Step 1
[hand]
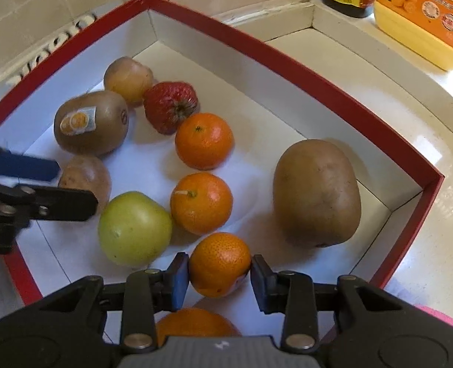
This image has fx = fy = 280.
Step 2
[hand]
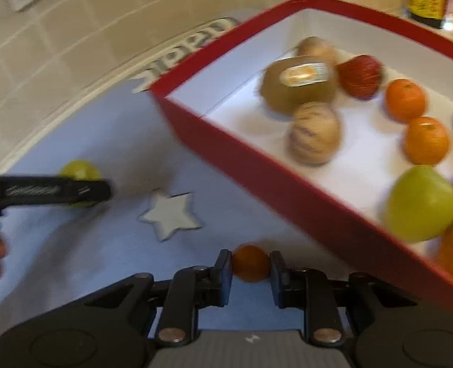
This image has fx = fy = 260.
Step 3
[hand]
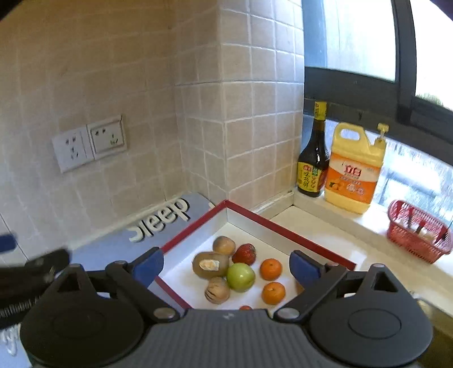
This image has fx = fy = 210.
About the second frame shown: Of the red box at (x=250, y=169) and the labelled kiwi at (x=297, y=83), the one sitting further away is the labelled kiwi.
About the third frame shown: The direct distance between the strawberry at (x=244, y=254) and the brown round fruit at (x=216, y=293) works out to 96 mm.
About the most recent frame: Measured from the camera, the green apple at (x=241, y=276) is 334 mm away.
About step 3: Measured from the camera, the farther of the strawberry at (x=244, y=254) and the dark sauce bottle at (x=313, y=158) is the dark sauce bottle.
